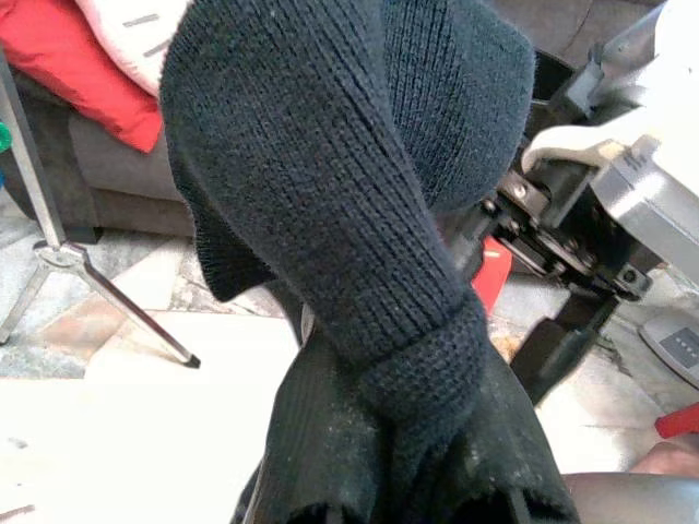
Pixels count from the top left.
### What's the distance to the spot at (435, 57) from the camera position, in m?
around 0.075 meters

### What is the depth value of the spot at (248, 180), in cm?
around 6.4 centimeters

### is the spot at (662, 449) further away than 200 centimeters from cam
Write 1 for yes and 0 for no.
0

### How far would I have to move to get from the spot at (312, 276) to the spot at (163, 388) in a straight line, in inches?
around 39.5 inches

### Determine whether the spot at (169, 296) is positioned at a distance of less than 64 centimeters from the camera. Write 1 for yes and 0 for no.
0

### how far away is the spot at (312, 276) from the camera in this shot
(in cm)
around 6.1 centimeters

